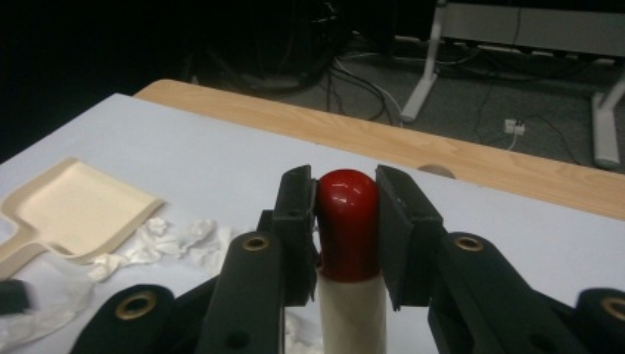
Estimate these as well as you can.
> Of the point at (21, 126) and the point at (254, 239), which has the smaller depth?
The point at (254, 239) is in front.
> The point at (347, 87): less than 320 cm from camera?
Yes
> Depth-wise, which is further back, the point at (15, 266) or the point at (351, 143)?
I'd go with the point at (351, 143).
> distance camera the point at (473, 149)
Depth: 42.5 cm.
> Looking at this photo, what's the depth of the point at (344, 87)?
That's 177.6 cm.
